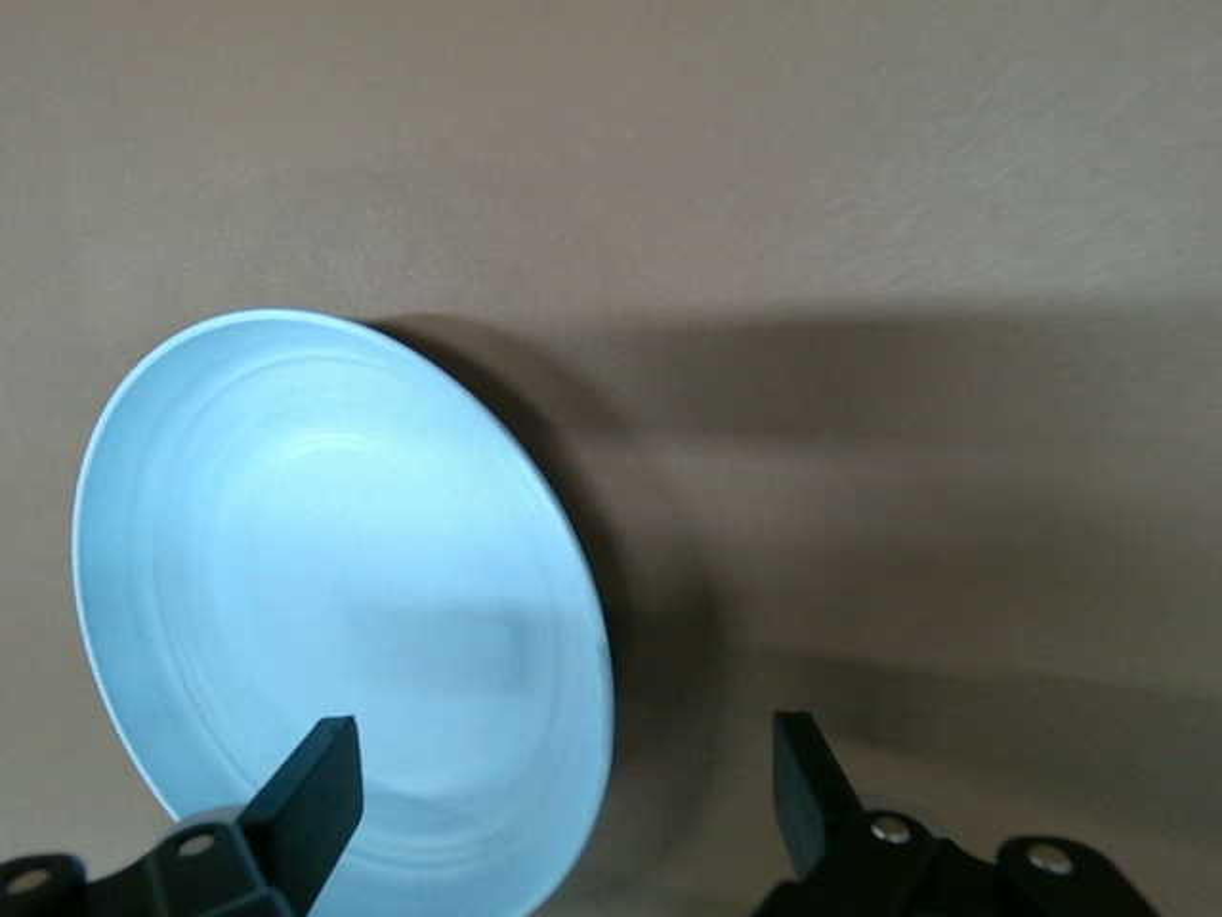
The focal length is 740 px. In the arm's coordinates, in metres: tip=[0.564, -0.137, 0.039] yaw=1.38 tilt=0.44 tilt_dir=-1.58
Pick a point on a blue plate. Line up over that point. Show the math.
Blue plate: at (327, 575)
Going straight down, the gripper lands at: (612, 682)
Gap right in the image: about -0.111 m
Gap up in the image: about 0.006 m
Image right, in the arm's axes = (cos(yaw), sin(yaw)) = (cos(1.38), sin(1.38)) = (0.190, 0.982)
Image up, in the arm's axes = (-sin(yaw), cos(yaw)) = (-0.982, 0.190)
Move = gap right * image right + gap up * image up = -0.111 * (0.190, 0.982) + 0.006 * (-0.982, 0.190) = (-0.027, -0.108) m
Target = tip + move = (0.564, -0.137) + (-0.027, -0.108) = (0.537, -0.245) m
Length of the move = sqrt((-0.027)^2 + (-0.108)^2) = 0.111 m
Lined up before the move (within 0.02 m)? 0.111 >= 0.02, so no
